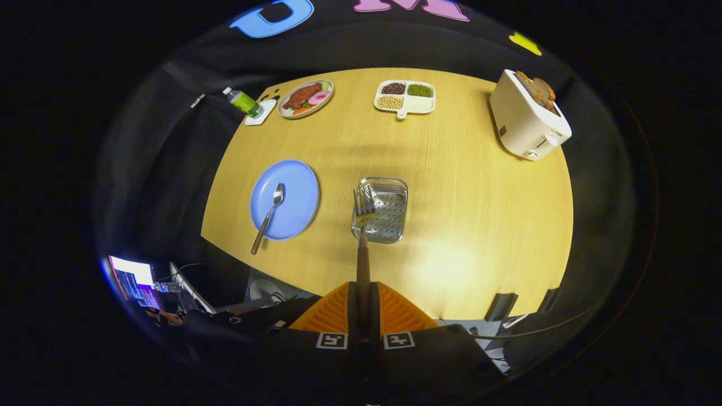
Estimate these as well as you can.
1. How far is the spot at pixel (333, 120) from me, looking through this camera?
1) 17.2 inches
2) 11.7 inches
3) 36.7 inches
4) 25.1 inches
1) 17.2 inches
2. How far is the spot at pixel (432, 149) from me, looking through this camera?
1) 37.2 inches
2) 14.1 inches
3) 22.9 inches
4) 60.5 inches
2) 14.1 inches
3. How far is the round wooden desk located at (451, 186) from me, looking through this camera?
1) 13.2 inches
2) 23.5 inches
1) 13.2 inches
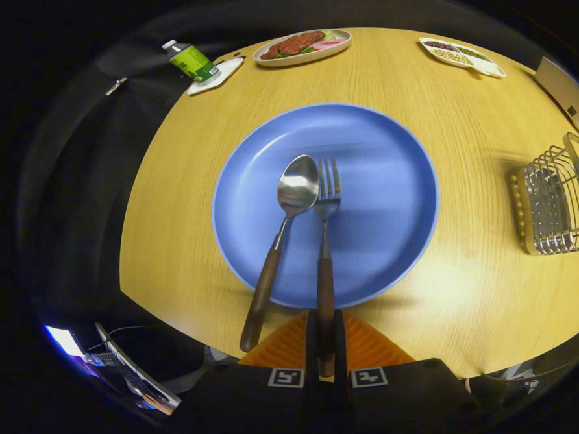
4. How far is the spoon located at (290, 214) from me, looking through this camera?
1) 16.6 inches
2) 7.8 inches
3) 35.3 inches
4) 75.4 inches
2) 7.8 inches
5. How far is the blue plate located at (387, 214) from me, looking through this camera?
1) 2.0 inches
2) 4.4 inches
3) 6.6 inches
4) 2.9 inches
3) 6.6 inches
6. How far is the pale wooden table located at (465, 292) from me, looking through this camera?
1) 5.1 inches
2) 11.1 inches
1) 5.1 inches
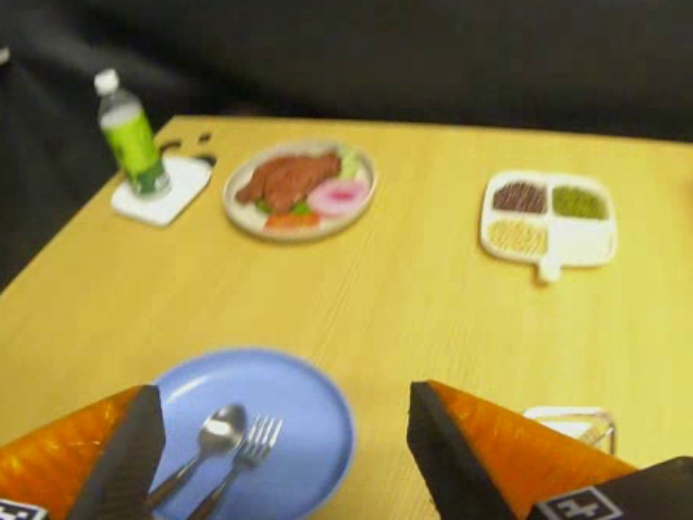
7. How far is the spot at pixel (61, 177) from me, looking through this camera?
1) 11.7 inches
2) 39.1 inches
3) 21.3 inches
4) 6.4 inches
2) 39.1 inches
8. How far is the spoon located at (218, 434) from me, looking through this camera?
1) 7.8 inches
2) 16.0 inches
2) 16.0 inches
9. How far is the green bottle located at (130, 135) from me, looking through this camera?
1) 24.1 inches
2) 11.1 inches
1) 24.1 inches
